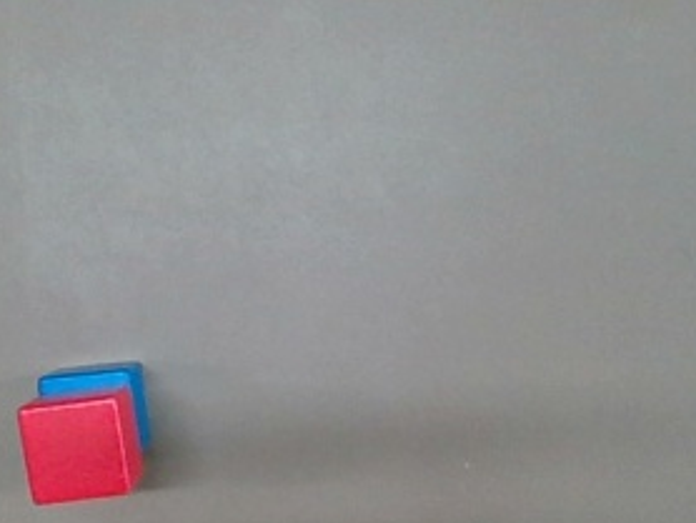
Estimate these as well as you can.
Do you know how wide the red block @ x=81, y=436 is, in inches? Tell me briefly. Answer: The real width of the red block @ x=81, y=436 is roughly 2.2 inches.
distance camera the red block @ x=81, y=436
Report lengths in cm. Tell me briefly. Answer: In camera coordinates, the red block @ x=81, y=436 has a depth of 46.4 centimetres.
